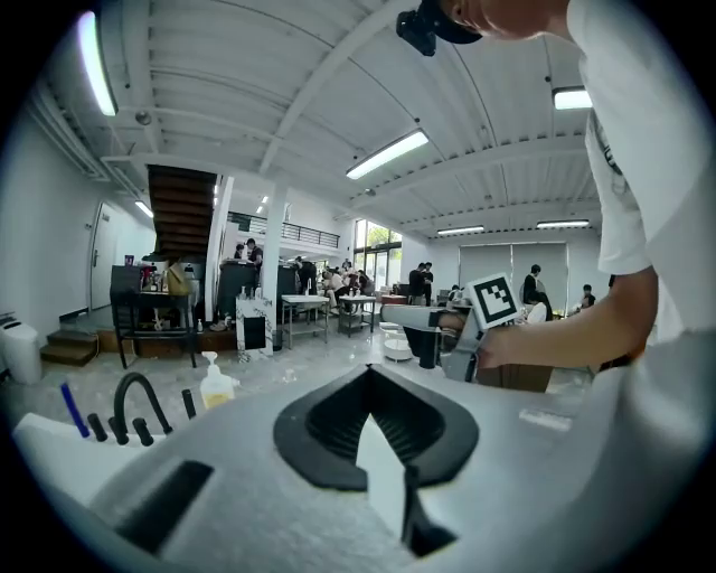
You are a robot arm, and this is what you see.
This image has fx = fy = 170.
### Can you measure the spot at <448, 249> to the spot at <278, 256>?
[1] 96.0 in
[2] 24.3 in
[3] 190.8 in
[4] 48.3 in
[3] 190.8 in

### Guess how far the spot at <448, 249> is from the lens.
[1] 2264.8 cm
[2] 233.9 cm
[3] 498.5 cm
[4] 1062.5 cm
[3] 498.5 cm

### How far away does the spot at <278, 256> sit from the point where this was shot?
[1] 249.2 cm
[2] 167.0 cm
[1] 249.2 cm

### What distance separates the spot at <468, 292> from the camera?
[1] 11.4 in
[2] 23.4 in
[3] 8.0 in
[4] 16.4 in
[3] 8.0 in

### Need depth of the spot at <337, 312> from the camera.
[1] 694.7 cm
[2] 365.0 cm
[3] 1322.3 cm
[2] 365.0 cm

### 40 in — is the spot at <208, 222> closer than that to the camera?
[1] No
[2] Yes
[1] No

